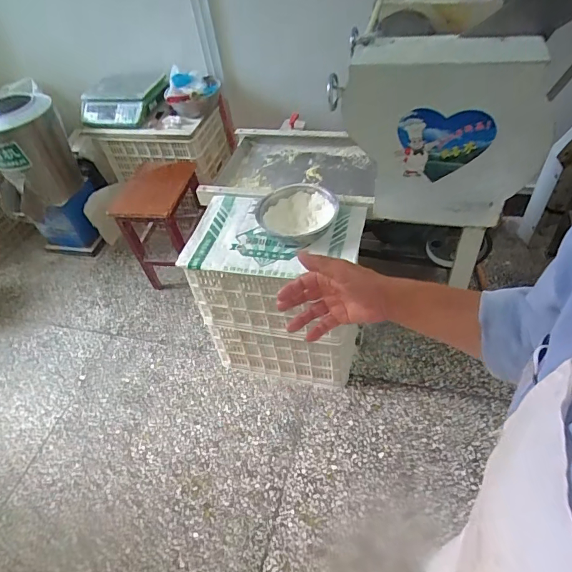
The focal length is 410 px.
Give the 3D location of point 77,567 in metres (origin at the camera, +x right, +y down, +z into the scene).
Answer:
(-0.635, 0.855, 1.258)

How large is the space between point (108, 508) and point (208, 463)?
0.345 metres

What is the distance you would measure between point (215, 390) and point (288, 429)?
13.14 inches

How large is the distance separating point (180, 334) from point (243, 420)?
1.650ft

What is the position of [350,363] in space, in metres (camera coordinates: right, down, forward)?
(0.251, 0.300, 1.610)

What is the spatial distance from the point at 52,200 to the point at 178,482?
1431 millimetres

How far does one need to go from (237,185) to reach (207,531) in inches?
44.02

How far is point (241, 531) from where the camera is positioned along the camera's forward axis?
1265mm

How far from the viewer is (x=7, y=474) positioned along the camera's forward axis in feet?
4.817

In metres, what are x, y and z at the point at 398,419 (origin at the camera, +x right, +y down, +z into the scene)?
(0.390, 0.463, 1.433)

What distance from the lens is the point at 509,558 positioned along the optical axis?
0.257m

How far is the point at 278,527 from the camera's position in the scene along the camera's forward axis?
1254 millimetres

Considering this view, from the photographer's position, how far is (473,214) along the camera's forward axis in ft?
3.618

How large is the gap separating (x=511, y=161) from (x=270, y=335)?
0.864m

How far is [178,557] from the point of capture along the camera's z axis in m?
1.239

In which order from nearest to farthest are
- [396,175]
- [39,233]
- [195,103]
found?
1. [396,175]
2. [195,103]
3. [39,233]

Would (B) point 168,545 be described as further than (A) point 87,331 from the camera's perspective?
No

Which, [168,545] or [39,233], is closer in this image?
[168,545]

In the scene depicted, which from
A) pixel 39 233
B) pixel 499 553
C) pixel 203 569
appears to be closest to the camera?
pixel 499 553

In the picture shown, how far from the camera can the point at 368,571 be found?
1.169 metres

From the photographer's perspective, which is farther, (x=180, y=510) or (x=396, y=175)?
(x=180, y=510)

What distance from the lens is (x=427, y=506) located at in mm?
1240

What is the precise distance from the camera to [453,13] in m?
1.085
